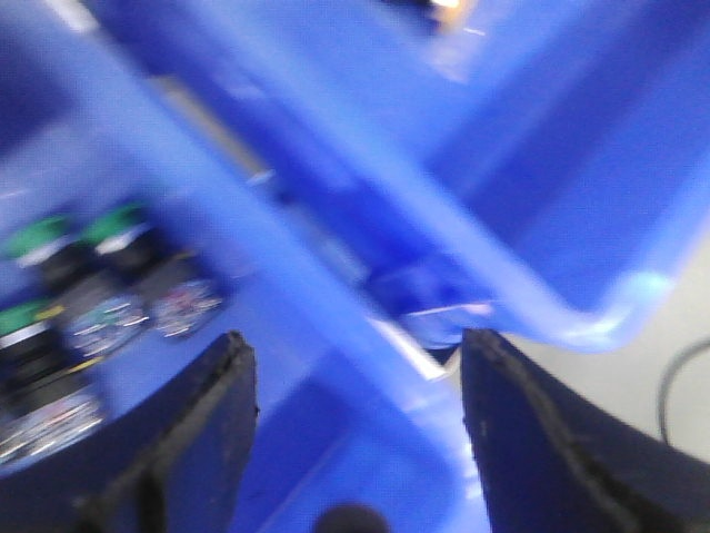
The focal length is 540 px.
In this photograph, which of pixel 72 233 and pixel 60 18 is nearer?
pixel 60 18

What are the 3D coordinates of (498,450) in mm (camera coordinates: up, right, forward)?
(-34, 27, 104)

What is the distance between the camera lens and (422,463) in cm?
21.7

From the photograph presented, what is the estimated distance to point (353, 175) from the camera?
0.688 ft

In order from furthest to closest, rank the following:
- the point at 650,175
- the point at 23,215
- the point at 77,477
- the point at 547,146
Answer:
1. the point at 547,146
2. the point at 23,215
3. the point at 650,175
4. the point at 77,477

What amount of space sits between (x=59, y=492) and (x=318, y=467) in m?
0.287

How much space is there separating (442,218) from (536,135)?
249 millimetres

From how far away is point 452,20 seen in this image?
15.99 inches

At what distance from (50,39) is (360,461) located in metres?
0.231

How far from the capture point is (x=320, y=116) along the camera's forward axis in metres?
0.196

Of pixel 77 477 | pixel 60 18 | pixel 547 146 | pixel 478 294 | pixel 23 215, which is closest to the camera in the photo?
pixel 77 477

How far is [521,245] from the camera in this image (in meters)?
0.371

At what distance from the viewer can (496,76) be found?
1.357 ft

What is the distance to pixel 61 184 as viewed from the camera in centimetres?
31.9

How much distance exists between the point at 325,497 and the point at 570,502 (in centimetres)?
24.3

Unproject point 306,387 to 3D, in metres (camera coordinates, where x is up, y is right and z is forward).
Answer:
(-0.073, -0.030, 0.334)

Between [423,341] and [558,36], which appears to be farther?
[558,36]

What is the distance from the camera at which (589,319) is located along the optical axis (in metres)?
0.205

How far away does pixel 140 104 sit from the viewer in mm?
183

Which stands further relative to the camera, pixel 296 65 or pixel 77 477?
pixel 296 65

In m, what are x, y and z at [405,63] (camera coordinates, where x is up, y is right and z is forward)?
(0.148, 0.037, 0.395)

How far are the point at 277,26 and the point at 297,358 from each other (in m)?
0.222

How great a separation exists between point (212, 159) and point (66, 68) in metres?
0.056
